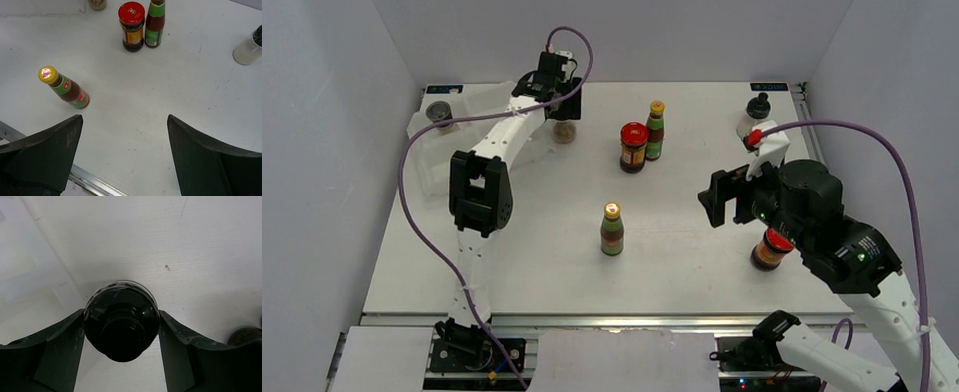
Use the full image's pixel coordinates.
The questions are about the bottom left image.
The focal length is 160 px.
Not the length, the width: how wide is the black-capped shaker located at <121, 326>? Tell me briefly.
I'd say 6.1 centimeters.
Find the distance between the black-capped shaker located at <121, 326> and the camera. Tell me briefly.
Roughly 10.4 centimeters.
